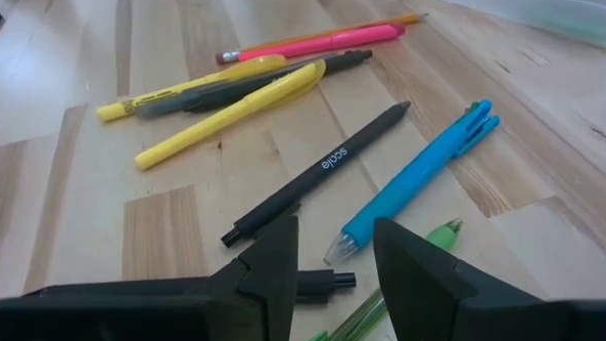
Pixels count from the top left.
(1) Work out how far the yellow highlighter near (233, 111) is from the camera's viewpoint.
Solution: 0.212 meters
(2) Work out whether the pink pen near (325, 42) or the blue pen near (417, 180) is the more distant one.
Solution: The pink pen
(3) Tell me the distance from the camera to the dark grey pen near (253, 83).
Solution: 0.231 meters
(4) How far is the black pen near (320, 171) from me, looking through this camera?
Solution: 0.181 meters
(5) The spot at (114, 144) vs the green pen near (443, 232): how much deeper into the scene is the first?
Solution: 0.057 meters
(6) In this image, is the spot at (434, 184) over 0.13 meters away from the camera? Yes or no?
Solution: Yes
